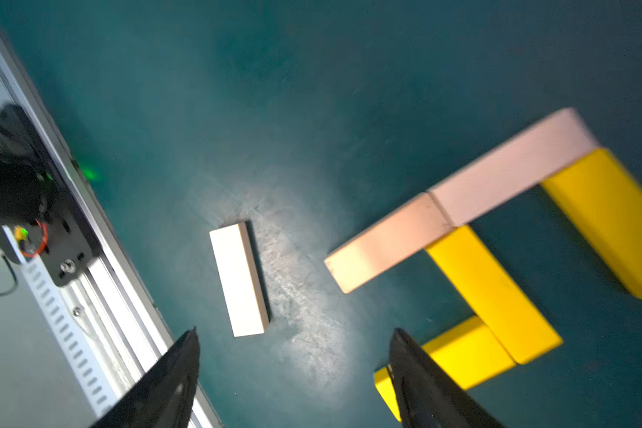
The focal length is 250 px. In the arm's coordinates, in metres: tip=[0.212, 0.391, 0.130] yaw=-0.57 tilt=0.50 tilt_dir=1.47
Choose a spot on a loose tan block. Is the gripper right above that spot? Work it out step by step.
Loose tan block: at (239, 278)
Spot straight below the gripper: (322, 276)
Offset right in the image ≈ -0.071 m
Offset up in the image ≈ -0.005 m
Image right, in the arm's axes = (cos(yaw), sin(yaw)) = (cos(-0.57), sin(-0.57)) = (0.842, -0.540)
Image up, in the arm's axes = (-sin(yaw), cos(yaw)) = (0.540, 0.842)
Move = offset right * image right + offset up * image up = -0.071 * (0.842, -0.540) + (-0.005) * (0.540, 0.842) = (-0.062, 0.034) m
Target = tip + move = (0.212, 0.391) + (-0.062, 0.034) = (0.150, 0.425) m
Distance to move = sqrt((-0.062)^2 + 0.034^2) = 0.071 m
Lined up (within 0.02 m)? 0.071 >= 0.02, so no
